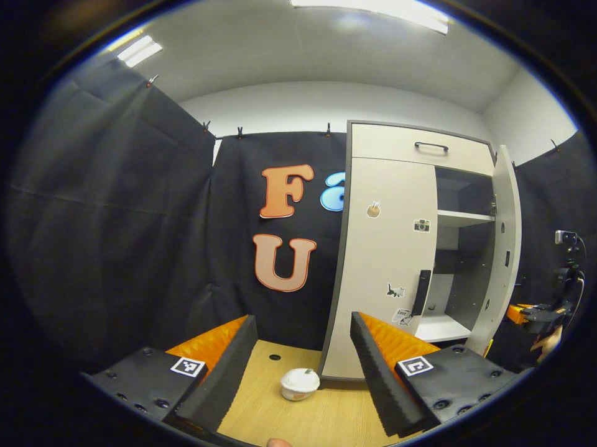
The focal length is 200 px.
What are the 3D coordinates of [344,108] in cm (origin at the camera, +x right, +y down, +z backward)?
(44.0, -126.8, -160.1)

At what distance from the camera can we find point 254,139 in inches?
47.84

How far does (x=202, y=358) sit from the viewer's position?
7.7 centimetres

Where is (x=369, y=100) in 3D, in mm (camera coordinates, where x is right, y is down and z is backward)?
(722, -1448, -1585)

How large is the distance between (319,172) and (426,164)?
0.649 m

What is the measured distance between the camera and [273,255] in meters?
1.050

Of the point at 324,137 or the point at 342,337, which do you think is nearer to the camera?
the point at 342,337

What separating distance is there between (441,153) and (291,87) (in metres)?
2.045

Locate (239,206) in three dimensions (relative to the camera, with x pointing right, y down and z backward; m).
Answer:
(-0.354, -0.118, -1.158)

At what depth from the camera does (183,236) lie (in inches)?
37.16

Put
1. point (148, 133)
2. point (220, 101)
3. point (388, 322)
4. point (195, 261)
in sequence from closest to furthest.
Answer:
point (388, 322) < point (148, 133) < point (195, 261) < point (220, 101)

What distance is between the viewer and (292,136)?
45.40 inches

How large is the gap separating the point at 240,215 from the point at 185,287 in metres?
0.579

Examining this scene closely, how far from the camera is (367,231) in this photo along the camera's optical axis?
1.720 ft

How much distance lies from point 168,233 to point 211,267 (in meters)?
0.392

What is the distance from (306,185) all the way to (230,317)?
1.019m

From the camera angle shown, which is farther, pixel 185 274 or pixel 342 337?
pixel 185 274

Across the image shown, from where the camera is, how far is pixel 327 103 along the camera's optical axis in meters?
1.630

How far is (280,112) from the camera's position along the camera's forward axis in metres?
1.684

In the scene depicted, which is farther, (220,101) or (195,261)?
(220,101)

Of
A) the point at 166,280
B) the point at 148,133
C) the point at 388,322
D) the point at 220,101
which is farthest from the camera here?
the point at 220,101

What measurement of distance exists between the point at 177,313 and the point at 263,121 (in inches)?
75.69

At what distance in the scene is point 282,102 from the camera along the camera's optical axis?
1715 millimetres
